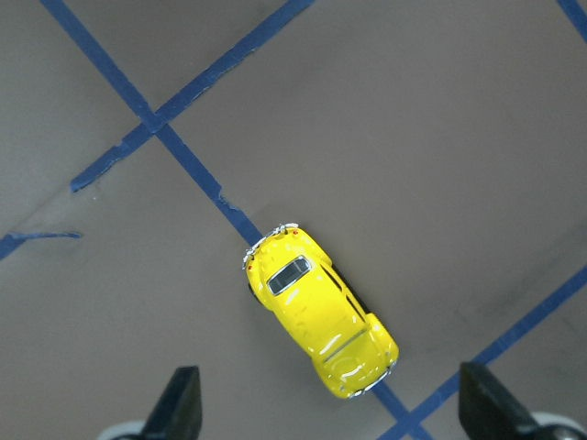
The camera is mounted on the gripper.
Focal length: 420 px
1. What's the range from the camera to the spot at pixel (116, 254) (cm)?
Around 25.7 cm.
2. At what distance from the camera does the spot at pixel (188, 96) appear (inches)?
9.9 in, roughly.
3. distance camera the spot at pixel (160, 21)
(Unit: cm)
Approximately 24.7 cm.
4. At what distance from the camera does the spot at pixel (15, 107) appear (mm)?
It's roughly 247 mm from the lens.
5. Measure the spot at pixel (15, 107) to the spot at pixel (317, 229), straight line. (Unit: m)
Estimated: 0.193 m.
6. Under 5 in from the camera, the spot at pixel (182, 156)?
no
